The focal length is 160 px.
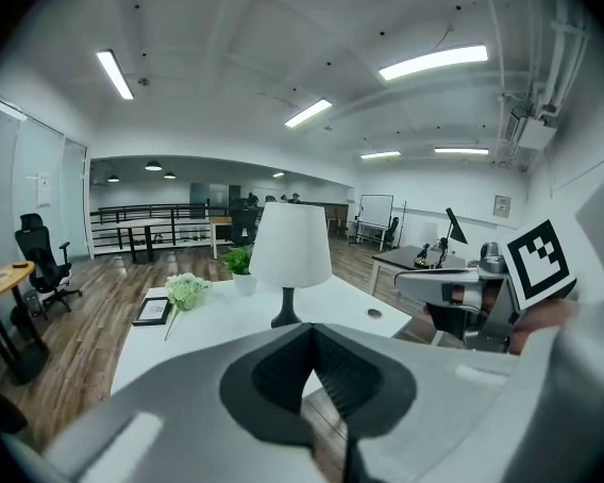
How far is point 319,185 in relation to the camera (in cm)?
570.1

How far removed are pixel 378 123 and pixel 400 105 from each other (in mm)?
828

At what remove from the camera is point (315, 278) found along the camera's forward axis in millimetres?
335

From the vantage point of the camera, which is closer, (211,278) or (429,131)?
(211,278)

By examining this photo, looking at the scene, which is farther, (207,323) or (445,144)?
(445,144)

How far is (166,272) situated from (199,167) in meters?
3.044

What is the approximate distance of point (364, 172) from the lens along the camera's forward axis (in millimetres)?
5641

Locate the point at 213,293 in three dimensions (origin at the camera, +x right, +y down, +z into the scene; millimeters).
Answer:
(-352, 202, 574)

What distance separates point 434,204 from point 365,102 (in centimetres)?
341.3

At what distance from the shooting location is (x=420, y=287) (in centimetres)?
13.8

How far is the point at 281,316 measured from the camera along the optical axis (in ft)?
1.445

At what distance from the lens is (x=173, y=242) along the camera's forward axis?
328.3cm

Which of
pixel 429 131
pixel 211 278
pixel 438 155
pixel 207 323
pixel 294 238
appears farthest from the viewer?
pixel 438 155

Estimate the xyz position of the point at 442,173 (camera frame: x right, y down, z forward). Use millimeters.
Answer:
(4090, -2013, 3528)

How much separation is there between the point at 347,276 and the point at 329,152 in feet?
13.318

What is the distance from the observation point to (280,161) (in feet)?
13.276

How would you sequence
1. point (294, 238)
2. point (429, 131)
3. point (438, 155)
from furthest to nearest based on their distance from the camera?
point (438, 155)
point (429, 131)
point (294, 238)

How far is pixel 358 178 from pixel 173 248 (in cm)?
643.9

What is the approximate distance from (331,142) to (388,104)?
7.272 ft

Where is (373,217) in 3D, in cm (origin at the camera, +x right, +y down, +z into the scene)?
(203.6, -68.9, 427.5)

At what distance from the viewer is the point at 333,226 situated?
18.536 feet

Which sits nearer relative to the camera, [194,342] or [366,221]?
[194,342]

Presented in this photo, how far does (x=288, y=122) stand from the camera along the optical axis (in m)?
2.759
